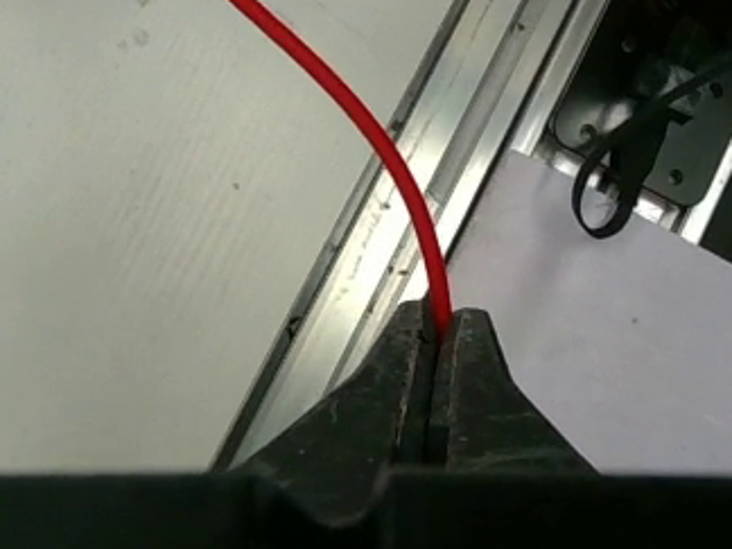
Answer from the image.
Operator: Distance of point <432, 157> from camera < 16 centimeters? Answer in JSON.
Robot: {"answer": false}
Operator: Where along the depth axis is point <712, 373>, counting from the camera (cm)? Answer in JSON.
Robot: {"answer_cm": 35.3}
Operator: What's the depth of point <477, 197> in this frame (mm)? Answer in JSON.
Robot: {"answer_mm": 356}
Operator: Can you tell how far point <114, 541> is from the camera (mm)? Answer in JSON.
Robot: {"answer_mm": 36}
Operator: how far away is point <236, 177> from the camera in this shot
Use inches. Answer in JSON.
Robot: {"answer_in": 13.9}
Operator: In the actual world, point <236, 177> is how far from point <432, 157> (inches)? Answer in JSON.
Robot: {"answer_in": 3.0}
